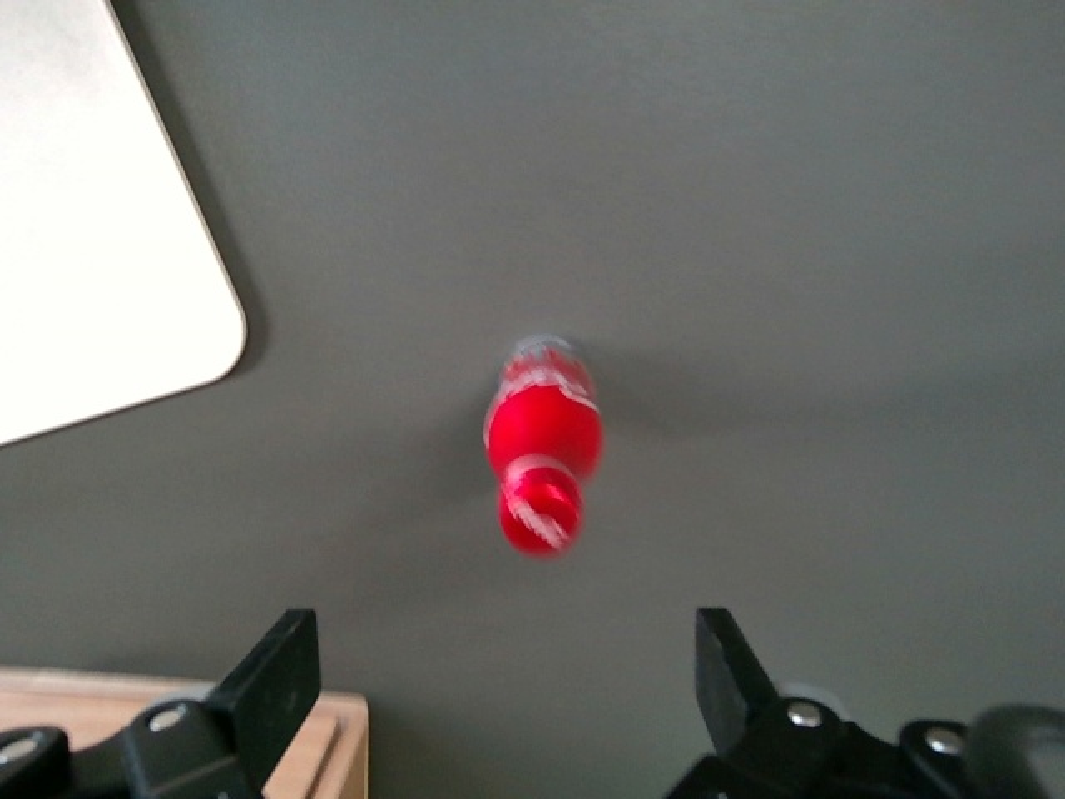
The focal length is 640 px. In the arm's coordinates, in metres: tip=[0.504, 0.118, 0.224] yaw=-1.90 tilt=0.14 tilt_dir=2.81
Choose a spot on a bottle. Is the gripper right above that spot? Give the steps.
Bottle: pixel (541, 423)
Spot straight below the gripper: (511, 514)
Error right in the picture ≈ 0.011 m
Error up in the picture ≈ 0.017 m
Picture right, in the arm's axes = (cos(yaw), sin(yaw)) = (cos(-1.90), sin(-1.90)) = (-0.323, -0.946)
Picture up, in the arm's axes = (-sin(yaw), cos(yaw)) = (0.946, -0.323)
Move = error right · picture right + error up · picture up = 0.011 · (-0.323, -0.946) + 0.017 · (0.946, -0.323) = (0.013, -0.016) m
Target = tip + move = (0.504, 0.118) + (0.013, -0.016) = (0.517, 0.102) m
Distance to move = √(0.013² + (-0.016)²) = 0.021 m
Lined up (within 0.02 m)? 0.021 ≥ 0.02, so no
